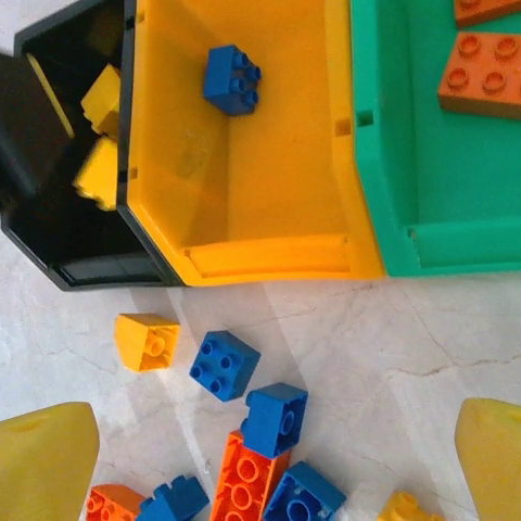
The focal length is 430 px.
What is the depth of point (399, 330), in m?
0.225
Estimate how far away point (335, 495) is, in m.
0.223
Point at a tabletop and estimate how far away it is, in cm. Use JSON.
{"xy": [491, 326], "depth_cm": 20.4}
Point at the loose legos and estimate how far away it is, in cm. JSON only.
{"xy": [275, 418], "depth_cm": 22.2}
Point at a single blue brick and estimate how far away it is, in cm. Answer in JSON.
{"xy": [232, 79], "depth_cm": 25.7}
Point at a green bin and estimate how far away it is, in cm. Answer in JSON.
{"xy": [393, 163], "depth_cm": 17.3}
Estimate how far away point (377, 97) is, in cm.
16.0
